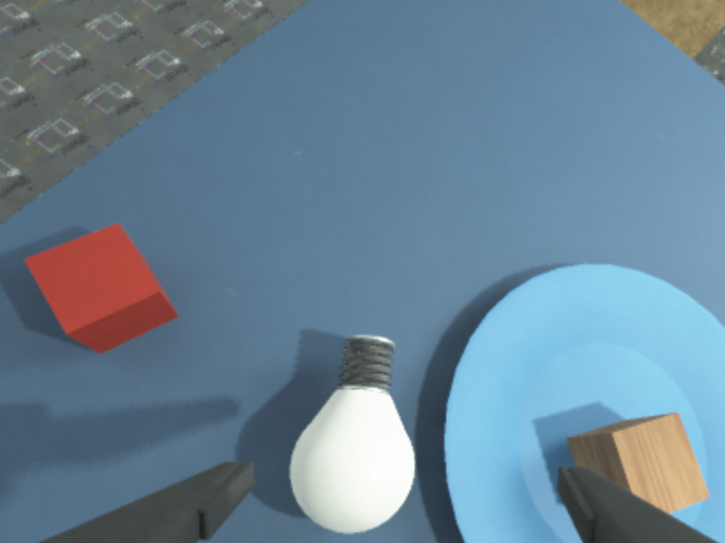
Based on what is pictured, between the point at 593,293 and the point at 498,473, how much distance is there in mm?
124

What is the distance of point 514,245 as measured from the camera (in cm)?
29.7

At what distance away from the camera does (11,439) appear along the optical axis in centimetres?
22.8

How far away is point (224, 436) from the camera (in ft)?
0.776

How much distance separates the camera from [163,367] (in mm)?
246

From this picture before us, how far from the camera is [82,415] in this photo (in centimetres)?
23.4

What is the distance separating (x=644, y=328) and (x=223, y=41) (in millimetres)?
1538

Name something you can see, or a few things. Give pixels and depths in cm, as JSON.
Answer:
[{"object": "cube", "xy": [644, 459], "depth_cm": 20.8}, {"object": "bulb", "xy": [355, 446], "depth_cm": 19.0}, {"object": "plate", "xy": [586, 381], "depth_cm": 26.4}, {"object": "block", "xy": [101, 290], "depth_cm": 22.0}]

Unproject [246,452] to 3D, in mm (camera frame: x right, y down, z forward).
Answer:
(-54, 88, 235)

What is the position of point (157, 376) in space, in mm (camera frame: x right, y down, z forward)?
(-96, 52, 244)

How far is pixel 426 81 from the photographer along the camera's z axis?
33.7 centimetres

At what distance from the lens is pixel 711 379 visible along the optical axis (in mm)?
267

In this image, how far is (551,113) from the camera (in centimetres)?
34.4

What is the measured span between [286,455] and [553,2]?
0.394 m
